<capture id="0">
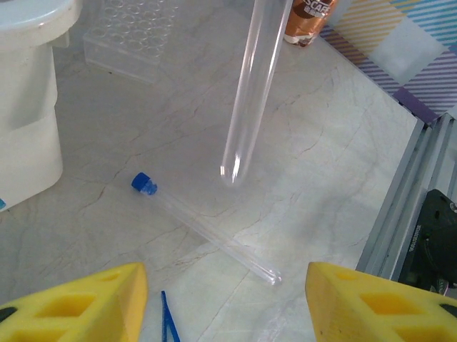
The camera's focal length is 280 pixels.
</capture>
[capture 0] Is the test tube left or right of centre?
Left.
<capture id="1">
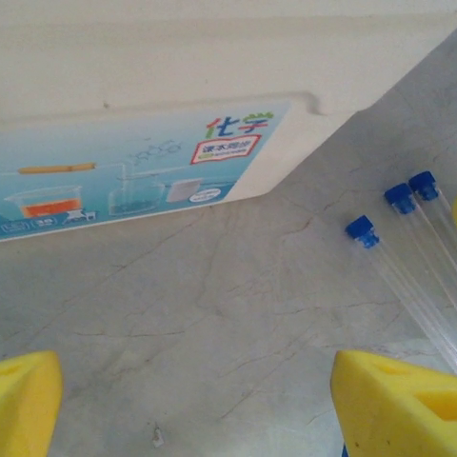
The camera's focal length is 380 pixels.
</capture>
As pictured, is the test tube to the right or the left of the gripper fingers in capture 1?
Right.
